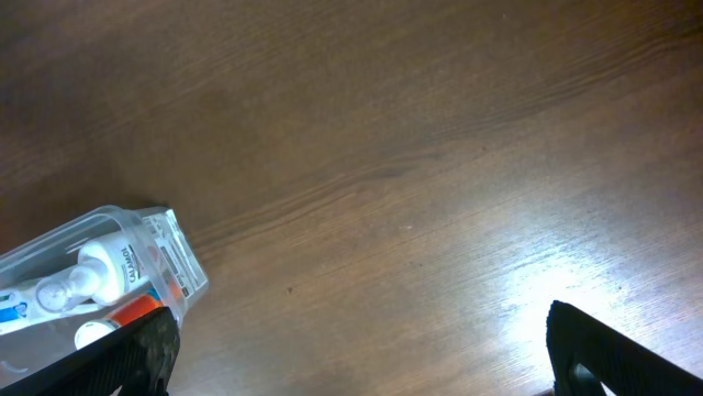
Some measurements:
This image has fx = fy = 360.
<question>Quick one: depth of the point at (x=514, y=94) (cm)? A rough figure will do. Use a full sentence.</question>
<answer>In this image, the depth of the point at (x=514, y=94) is roughly 38 centimeters.</answer>
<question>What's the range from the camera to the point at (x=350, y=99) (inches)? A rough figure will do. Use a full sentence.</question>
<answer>The camera sees the point at (x=350, y=99) at a depth of 15 inches.</answer>
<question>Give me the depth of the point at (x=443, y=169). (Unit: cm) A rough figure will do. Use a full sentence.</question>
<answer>The distance from the camera to the point at (x=443, y=169) is 39 centimeters.</answer>
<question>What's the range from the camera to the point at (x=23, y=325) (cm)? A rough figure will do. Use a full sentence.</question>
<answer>The z-distance from the camera to the point at (x=23, y=325) is 31 centimeters.</answer>
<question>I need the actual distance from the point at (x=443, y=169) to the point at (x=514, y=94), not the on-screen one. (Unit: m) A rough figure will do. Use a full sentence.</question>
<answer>A straight line from the point at (x=443, y=169) to the point at (x=514, y=94) would be 0.11 meters long.</answer>
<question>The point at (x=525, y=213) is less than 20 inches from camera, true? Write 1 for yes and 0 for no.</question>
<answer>1</answer>
